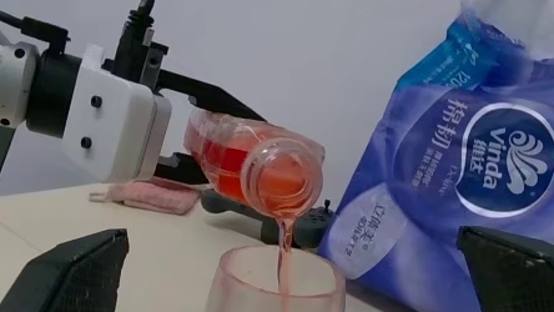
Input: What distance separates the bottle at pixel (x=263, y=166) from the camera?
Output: Approximately 25.4 centimetres
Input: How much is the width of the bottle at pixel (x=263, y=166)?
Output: Approximately 4.7 centimetres
